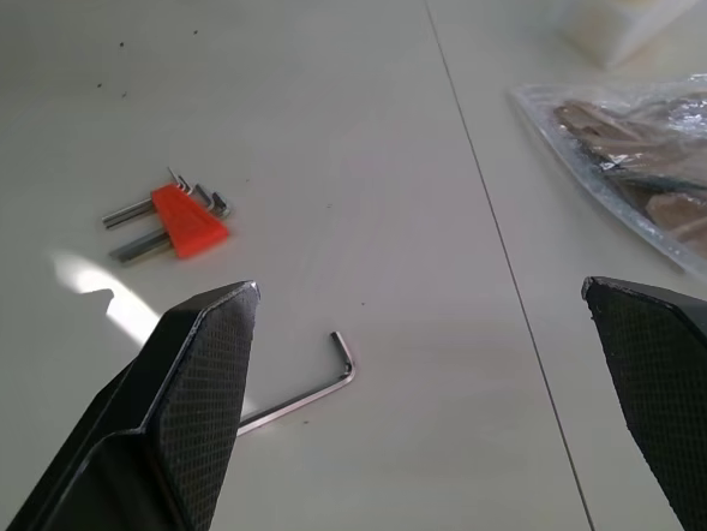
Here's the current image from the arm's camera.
(1) Between the small red-orange hex key holder near (187, 222) and the surface at (676, 278), which is further from where the shot was taken?
Solution: The surface at (676, 278).
(2) Estimate how far from the lens the surface at (642, 393) is. [mm]
Solution: 81 millimetres.
(3) Which object lies further away from the lens, the surface at (195, 329) or the surface at (337, 399)?
Solution: The surface at (337, 399).
